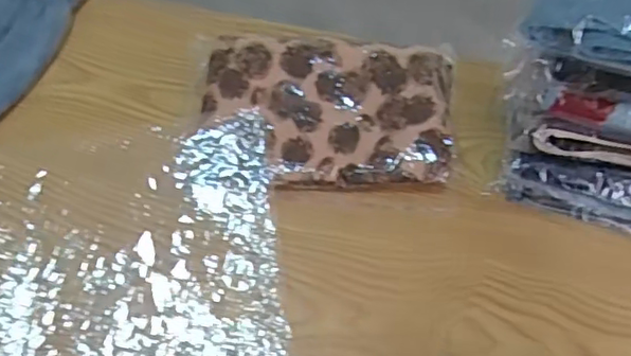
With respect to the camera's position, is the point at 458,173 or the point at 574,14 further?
the point at 458,173

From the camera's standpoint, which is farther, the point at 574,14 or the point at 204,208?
the point at 204,208

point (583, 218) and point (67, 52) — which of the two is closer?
point (583, 218)

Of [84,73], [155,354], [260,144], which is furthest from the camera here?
[84,73]

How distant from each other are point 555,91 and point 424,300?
0.214 m

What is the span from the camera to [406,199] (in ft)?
2.035

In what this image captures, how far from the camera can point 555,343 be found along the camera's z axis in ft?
1.847

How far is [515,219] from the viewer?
60.8cm

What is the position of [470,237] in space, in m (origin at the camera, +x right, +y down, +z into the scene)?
(0.148, 0.057, 0.601)

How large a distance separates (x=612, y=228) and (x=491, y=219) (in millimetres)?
111

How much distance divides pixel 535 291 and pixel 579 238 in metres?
0.068

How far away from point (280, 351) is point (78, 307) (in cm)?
18.7

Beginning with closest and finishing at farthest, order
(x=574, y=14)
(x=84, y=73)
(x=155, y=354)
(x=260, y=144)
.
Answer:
1. (x=574, y=14)
2. (x=155, y=354)
3. (x=260, y=144)
4. (x=84, y=73)

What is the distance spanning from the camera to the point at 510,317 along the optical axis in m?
0.575

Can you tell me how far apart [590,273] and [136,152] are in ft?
1.466

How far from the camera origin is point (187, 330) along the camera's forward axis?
22.14 inches

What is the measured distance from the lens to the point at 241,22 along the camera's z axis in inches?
28.35

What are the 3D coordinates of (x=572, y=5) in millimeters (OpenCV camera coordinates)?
(178, -119, 436)

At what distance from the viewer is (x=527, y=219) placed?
0.608 m

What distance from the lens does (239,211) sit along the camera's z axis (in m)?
0.591

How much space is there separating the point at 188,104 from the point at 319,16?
1.100 m

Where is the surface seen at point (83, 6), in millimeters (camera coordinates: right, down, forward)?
(-266, -196, 721)

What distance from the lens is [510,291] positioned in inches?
22.91
